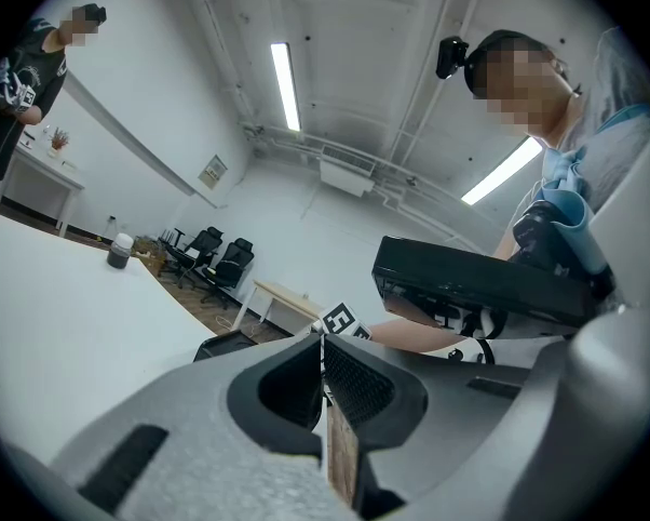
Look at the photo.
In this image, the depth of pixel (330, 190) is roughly 318.1 cm.
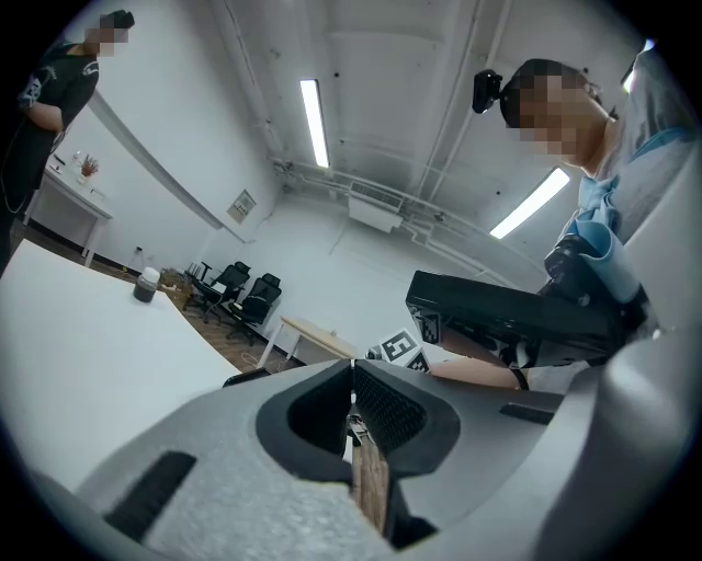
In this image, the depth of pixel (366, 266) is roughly 308.1 cm.
